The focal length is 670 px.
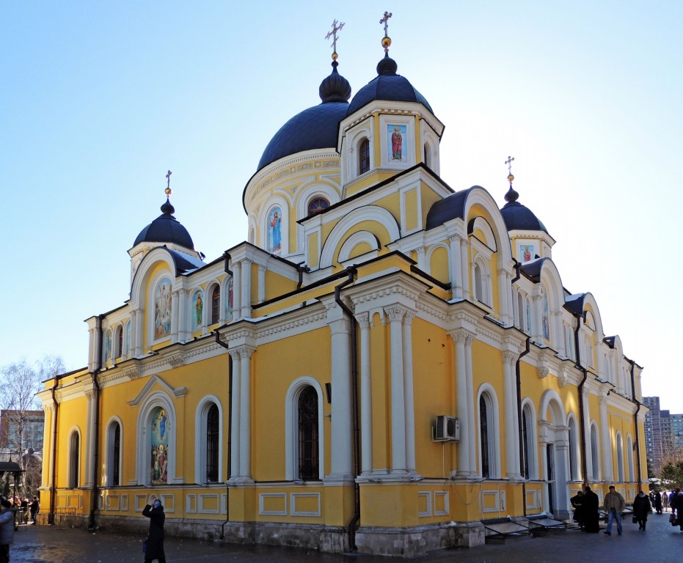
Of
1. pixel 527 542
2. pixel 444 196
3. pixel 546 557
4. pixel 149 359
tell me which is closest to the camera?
pixel 546 557

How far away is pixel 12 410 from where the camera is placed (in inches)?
1396

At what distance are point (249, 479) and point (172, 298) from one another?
22.9 ft

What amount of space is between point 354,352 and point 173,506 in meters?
8.23

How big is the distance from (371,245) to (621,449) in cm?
1777

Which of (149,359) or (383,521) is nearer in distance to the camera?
(383,521)

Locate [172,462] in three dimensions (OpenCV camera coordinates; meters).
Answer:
(-4.96, 5.32, 19.50)

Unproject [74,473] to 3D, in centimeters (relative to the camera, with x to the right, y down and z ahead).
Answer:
(-989, 713, 2466)

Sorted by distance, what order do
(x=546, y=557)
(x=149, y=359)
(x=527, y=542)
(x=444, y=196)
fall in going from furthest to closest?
(x=149, y=359) → (x=444, y=196) → (x=527, y=542) → (x=546, y=557)

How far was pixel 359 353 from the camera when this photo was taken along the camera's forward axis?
14.5 metres

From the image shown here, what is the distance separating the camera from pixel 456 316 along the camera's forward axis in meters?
15.5

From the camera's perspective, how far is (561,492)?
21016 mm

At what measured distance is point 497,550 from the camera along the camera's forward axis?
13523mm

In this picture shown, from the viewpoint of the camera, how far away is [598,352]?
27.6 m

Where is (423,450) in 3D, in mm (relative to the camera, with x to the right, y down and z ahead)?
(1733, 3566, 14047)

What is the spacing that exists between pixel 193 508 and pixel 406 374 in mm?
8196

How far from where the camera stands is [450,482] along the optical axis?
47.8 feet

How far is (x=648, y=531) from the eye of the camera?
18.6 metres

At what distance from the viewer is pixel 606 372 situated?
1148 inches

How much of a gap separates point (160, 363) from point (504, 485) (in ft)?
35.9

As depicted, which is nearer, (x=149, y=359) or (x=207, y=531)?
(x=207, y=531)

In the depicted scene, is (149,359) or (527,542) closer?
(527,542)

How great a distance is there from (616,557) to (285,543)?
23.3ft
